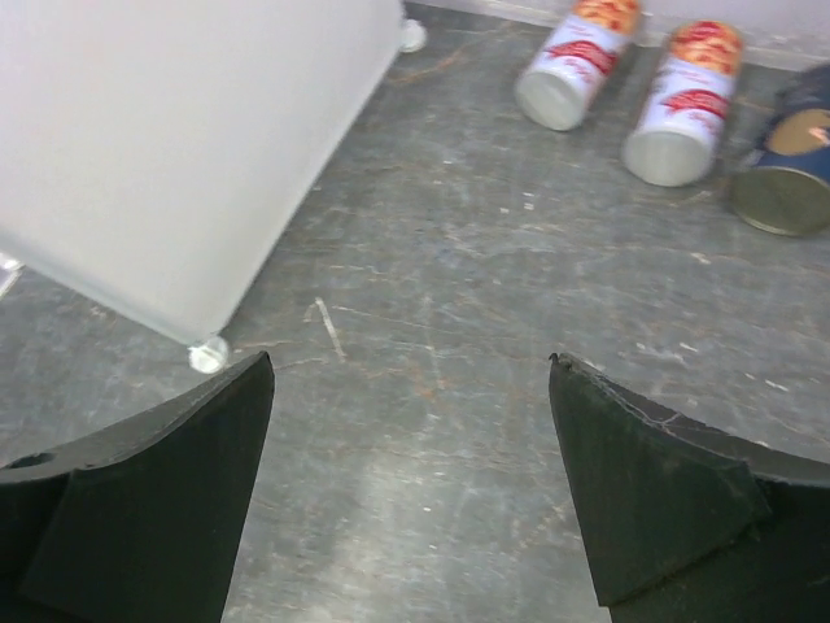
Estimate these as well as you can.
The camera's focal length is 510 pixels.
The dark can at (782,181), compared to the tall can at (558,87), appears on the right side in the image.
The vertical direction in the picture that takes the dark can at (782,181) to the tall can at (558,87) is up.
